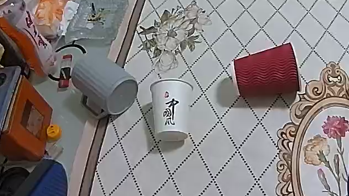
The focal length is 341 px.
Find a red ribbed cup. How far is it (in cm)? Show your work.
Location: (266, 70)
Edge pixels: (235, 85), (297, 66)
Apparent size = √((297 - 235)² + (85 - 66)²) = 65 px
True size ≈ 10.5 cm
Distance from the camera = focal length × true size / apparent size = 341 × 10.5 / 65 = 55.1 cm
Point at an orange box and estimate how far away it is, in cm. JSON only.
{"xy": [26, 121], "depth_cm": 52.5}
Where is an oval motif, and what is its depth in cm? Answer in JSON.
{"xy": [338, 180], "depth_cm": 48.1}
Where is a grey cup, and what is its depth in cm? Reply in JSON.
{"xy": [105, 86], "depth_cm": 55.1}
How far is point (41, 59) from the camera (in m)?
0.637
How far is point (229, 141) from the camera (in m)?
0.547
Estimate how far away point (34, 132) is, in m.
0.545
